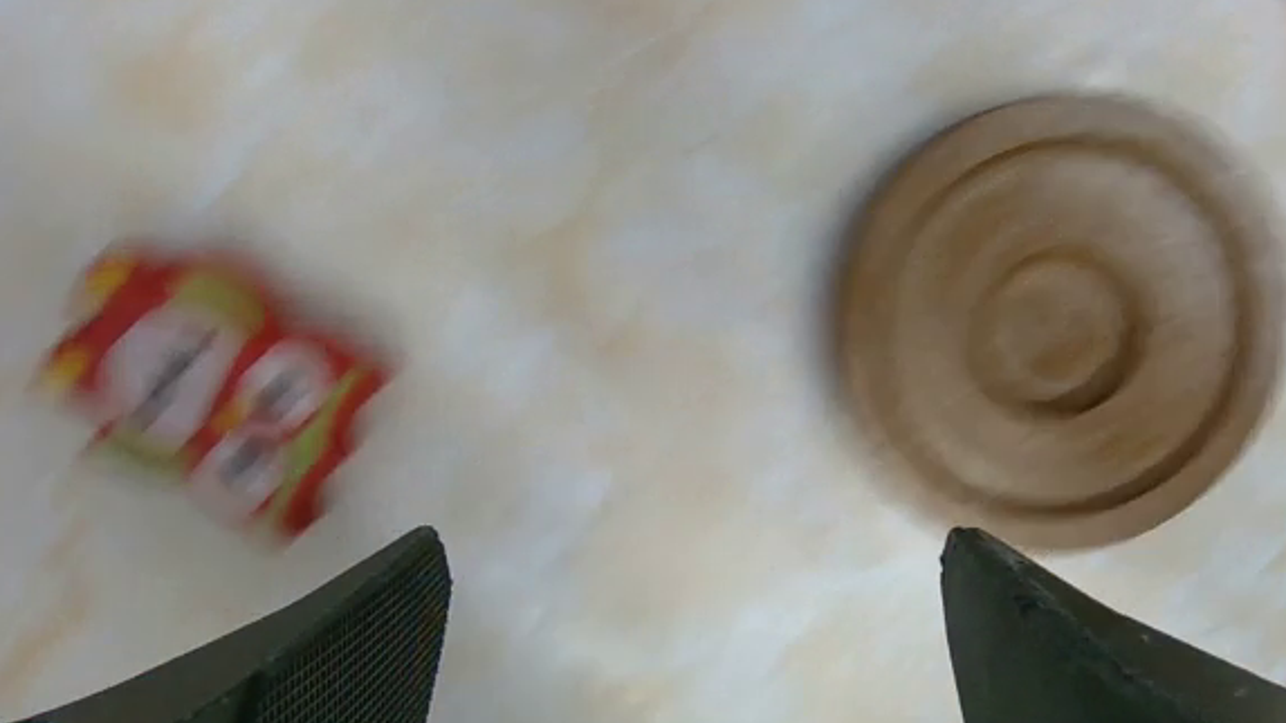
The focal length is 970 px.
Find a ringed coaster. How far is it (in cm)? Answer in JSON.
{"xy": [1064, 295], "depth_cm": 23.2}
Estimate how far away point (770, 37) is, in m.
0.227
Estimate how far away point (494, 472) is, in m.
0.248
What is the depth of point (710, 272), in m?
0.238
